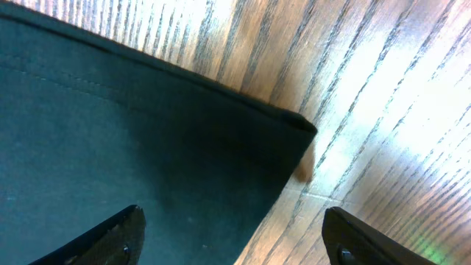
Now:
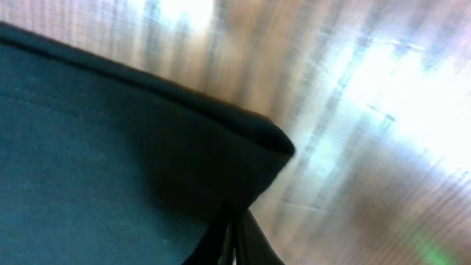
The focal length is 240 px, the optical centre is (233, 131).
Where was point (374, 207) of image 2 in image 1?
[382, 199]
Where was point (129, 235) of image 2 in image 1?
[164, 217]
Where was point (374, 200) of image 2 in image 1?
[383, 193]
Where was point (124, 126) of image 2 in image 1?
[172, 121]
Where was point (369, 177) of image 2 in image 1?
[379, 172]
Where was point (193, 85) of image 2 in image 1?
[233, 87]
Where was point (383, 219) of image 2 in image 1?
[391, 211]
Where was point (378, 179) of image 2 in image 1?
[387, 175]
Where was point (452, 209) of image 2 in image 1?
[453, 204]
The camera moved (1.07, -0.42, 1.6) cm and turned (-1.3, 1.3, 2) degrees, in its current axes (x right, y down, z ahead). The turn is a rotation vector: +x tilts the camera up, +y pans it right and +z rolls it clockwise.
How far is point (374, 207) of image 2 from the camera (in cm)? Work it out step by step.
Same point in image 1: (382, 199)
Lens distortion: small
Without the rotation = (382, 199) rotated by (1.3, -1.3, -2) degrees = (376, 187)
Disparity in y = 187 - 207 = -20 px
Pixels from centre = 187 - 131 = 56 px
Depth = (focal length × move down - pixels from centre × move ahead) / disparity = (240 × (-0.42) - 56 × 1.6) / (-20) = (-100.8 - 89.6) / (-20) = -190.4 / (-20) = 9.5 cm
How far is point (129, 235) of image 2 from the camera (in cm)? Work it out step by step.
Same point in image 1: (164, 217)
Lens distortion: small
Without the rotation = (164, 217) rotated by (1.3, -1.3, -2) degrees = (162, 214)
Disparity in x = 162 - 129 = 33 px
Pixels from centre = 162 - 233 = -71 px
Depth = (focal length × move right - pixels from centre × move ahead) / disparity = (240 × 1.07 - (-71) × 1.6) / 33 = (256.8 - (-113.6)) / 33 = 370.4 / 33 = 11.2 cm
